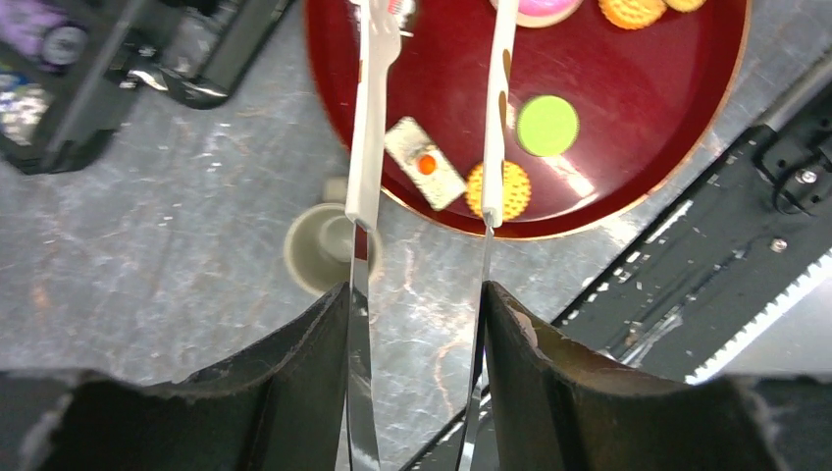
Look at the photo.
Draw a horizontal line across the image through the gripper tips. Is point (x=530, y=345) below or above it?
Point (x=530, y=345) appears below the gripper tips in the image.
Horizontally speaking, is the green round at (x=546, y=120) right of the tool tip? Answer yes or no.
yes
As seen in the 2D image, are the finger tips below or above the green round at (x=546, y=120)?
The finger tips appear below the green round at (x=546, y=120) in the 2D image.
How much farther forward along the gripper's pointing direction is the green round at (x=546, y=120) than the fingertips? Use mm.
Roughly 183 millimeters ahead of the tips.
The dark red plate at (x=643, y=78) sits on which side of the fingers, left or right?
Right, I think.
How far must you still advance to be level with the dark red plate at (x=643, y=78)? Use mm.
Roughly 207 millimeters ahead of the tips.
